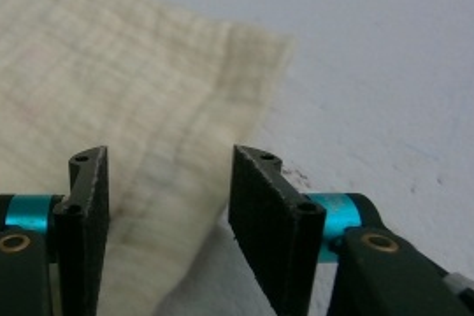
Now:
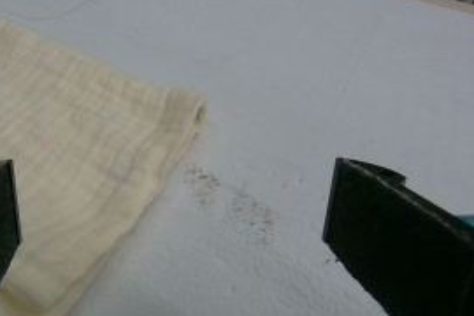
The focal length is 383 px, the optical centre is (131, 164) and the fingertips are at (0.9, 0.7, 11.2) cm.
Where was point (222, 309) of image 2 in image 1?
out of view
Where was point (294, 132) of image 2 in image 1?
[419, 97]
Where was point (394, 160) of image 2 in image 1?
out of view
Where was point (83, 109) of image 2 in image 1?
[93, 56]
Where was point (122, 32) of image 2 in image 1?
out of view
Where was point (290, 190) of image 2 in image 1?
[424, 197]
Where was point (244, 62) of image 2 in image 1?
out of view
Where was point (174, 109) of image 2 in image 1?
[241, 60]
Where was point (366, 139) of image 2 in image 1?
out of view
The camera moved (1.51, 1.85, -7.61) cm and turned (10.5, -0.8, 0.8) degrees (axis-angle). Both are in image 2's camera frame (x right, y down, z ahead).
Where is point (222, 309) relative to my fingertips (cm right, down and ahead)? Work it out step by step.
In image 1: out of view, so can't triangulate
Depth by eye ~ 14.8 cm
Right of the camera = (x - centre x) * depth / focal length = (222 - 131) * 14.8 / 383 = 3.5 cm
Down from the camera = (y - centre y) * depth / focal length = (309 - 164) * 14.8 / 383 = 5.6 cm
Offset = (right, down, depth) - fingertips = (3.5, 5.6, 14.8) - (0.9, 0.7, 11.2) = (2.6, 4.9, 3.6) cm
Between the fingers? no
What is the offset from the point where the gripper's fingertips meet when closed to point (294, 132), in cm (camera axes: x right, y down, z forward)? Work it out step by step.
In image 1: (419, 97)
Lens distortion: small
Corrected for the turn = (419, 97) rotated by (-10.5, 0.8, -0.8) degrees = (422, 164)
Parallax in x = 422 - 294 = 128 px
Pixels from centre = 422 - 131 = 291 px
Depth = (focal length * move right - pixels from centre * move ahead) / parallax = (383 * 1.51 - 291 * (-7.61)) / 128 = (578.33 - (-2214.51)) / 128 = 2792.84 / 128 = 21.8 cm
Right of the camera = (x - centre x) * depth / focal length = (294 - 131) * 21.8 / 383 = 9.3 cm
Down from the camera = (y - centre y) * depth / focal length = (132 - 164) * 21.8 / 383 = -1.8 cm
Offset = (right, down, depth) - fingertips = (9.3, -1.8, 21.8) - (0.9, 0.7, 11.2) = (8.4, -2.5, 10.6) cm
Between the fingers? no
